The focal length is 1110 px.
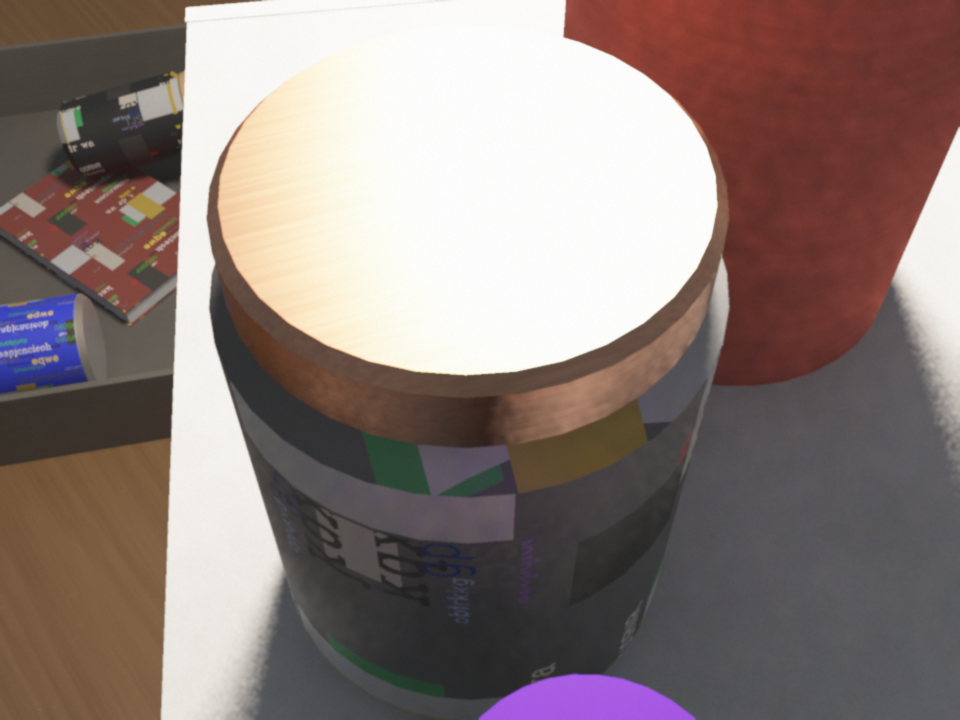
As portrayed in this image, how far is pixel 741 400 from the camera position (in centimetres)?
26.4

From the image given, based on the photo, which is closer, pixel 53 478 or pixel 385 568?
pixel 385 568

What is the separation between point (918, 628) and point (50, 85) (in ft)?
3.23

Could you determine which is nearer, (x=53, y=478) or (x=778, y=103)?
(x=778, y=103)

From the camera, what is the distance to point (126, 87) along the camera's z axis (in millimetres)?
927

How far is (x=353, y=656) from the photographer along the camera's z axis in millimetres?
203

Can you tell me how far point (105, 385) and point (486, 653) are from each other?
25.07 inches

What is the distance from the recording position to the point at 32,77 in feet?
3.34

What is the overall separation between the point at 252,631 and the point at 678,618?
0.09 meters

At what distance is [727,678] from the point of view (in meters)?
0.22

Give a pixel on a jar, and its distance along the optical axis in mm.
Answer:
(124, 126), 916 mm

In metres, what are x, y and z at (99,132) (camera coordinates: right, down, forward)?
(-0.313, -0.187, 0.915)

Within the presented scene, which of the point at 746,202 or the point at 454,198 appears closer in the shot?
the point at 454,198

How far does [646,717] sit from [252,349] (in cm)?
7.1

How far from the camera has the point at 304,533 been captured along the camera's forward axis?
17.2 centimetres

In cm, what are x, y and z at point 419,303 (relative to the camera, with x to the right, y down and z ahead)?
(-0.8, -0.7, 13.9)

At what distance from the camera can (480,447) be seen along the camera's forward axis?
144mm

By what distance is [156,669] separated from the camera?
72.0cm
